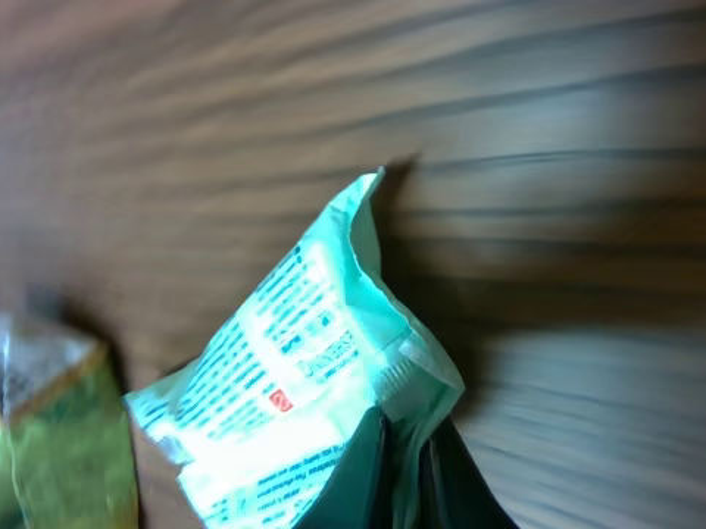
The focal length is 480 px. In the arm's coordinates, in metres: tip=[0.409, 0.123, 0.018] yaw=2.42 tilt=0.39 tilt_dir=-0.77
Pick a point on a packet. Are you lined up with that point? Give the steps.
Packet: at (36, 453)
Where the gripper would land: (447, 365)
Offset right in the image ≈ -0.132 m
Offset up in the image ≈ -0.052 m
Image right, in the arm's axes = (cos(yaw), sin(yaw)) = (cos(2.42), sin(2.42)) = (-0.751, 0.661)
Image up, in the arm's axes = (-sin(yaw), cos(yaw)) = (-0.661, -0.751)
Move = offset right × image right + offset up × image up = -0.132 × (-0.751, 0.661) + (-0.052) × (-0.661, -0.751) = (0.134, -0.048) m
Goal = tip + move = (0.409, 0.123) + (0.134, -0.048) = (0.543, 0.075) m
Length of the move = √(0.134² + (-0.048)²) = 0.142 m
Lined up (within 0.02 m)? 0.142 ≥ 0.02, so no
